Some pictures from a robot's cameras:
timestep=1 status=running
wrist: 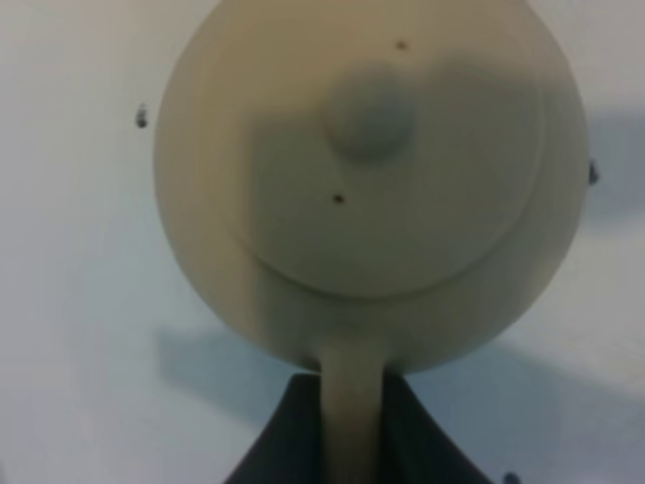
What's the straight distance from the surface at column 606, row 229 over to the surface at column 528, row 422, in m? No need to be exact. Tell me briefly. Around 0.07 m.
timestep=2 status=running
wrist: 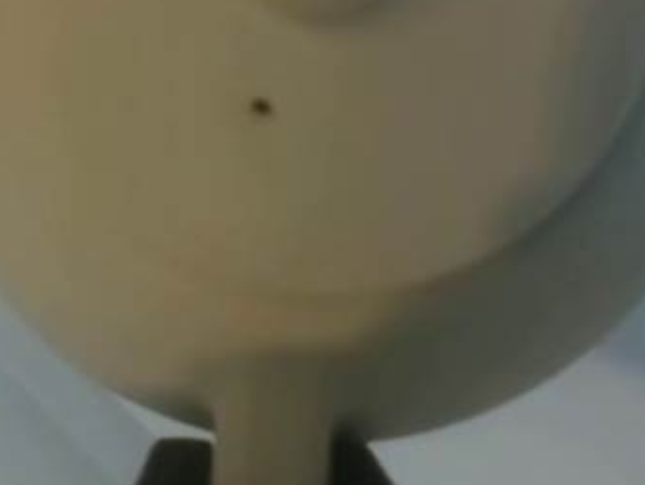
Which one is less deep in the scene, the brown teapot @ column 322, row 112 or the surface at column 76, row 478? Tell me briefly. It's the brown teapot @ column 322, row 112.
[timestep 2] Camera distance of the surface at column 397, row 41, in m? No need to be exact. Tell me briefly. 0.10 m.
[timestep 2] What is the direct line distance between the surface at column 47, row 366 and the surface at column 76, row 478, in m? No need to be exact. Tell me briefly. Straight line: 0.04 m.
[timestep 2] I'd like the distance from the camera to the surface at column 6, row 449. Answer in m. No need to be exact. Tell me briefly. Roughly 0.40 m from the viewpoint.
